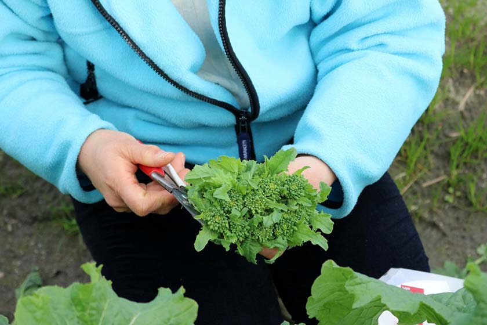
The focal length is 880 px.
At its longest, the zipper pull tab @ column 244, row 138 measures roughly 2.1 inches.
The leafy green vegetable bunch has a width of 5.3 inches.
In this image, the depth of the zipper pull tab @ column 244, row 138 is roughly 40.3 inches.
